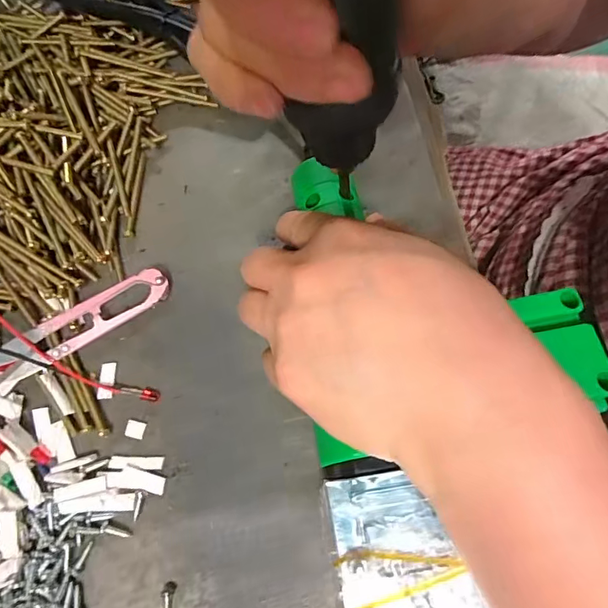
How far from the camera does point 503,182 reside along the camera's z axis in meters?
0.395

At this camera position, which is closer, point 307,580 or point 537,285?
point 307,580

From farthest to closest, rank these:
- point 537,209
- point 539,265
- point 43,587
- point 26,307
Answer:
point 537,209 > point 539,265 > point 26,307 > point 43,587

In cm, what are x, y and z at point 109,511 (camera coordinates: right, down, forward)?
(-9.0, 9.6, 19.9)

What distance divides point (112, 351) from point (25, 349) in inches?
1.66

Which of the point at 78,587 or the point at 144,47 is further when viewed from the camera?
the point at 144,47

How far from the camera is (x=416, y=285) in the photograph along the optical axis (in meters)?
0.141

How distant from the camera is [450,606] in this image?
162 millimetres

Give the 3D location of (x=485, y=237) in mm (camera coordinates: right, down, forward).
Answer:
(158, -58, 386)

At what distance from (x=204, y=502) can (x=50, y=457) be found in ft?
0.257

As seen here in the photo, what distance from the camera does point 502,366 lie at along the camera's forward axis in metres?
0.128

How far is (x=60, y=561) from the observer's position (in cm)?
19.3

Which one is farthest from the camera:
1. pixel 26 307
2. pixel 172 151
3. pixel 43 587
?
pixel 172 151

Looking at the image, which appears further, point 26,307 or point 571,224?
point 571,224

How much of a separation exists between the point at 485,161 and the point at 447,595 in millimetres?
369

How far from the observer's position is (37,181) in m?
0.234

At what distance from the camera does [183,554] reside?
0.648ft

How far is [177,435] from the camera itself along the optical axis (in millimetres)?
213

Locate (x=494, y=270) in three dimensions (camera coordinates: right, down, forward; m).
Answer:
(0.148, -0.026, 0.346)

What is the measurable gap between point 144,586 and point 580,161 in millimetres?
418

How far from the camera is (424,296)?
139mm

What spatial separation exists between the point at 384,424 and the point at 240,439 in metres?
0.098

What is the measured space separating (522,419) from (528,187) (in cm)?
31.4
